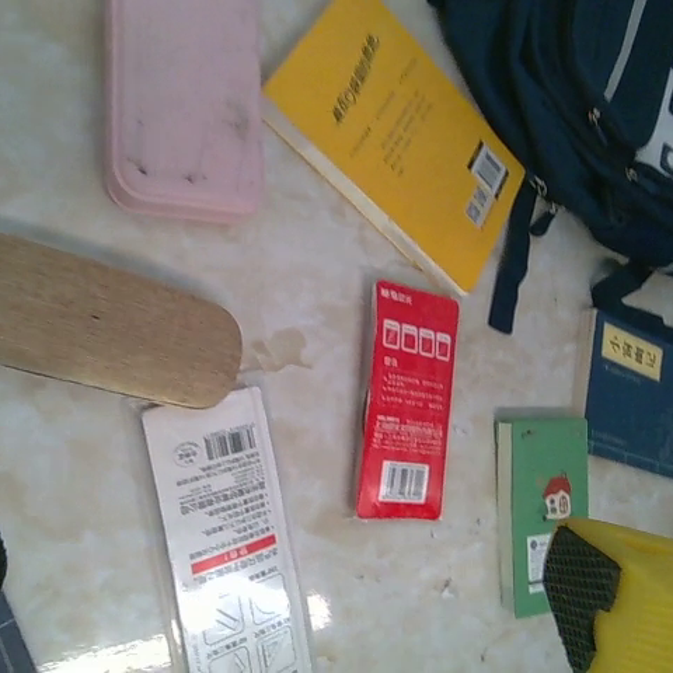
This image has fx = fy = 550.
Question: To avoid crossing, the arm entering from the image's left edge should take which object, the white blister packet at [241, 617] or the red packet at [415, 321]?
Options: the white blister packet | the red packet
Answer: the white blister packet

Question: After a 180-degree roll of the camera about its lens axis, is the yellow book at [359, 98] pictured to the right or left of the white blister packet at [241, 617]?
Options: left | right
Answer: left

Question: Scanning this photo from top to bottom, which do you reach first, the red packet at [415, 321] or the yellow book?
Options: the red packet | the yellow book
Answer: the yellow book

